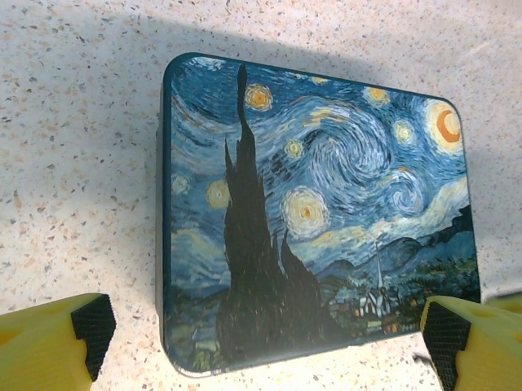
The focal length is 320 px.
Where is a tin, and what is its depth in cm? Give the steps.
Location: (310, 220)
Endpoints: (296, 70), (324, 351)
Span in pixels = sqrt((324 - 296)^2 + (351 - 70)^2) = 282 px
Actual span ≈ 12.7 cm
Depth = focal length * actual span / span in pixels = 320 * 12.7 / 282 = 14.4 cm
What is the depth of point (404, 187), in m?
0.166
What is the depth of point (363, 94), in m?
0.164
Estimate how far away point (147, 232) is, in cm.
18.6
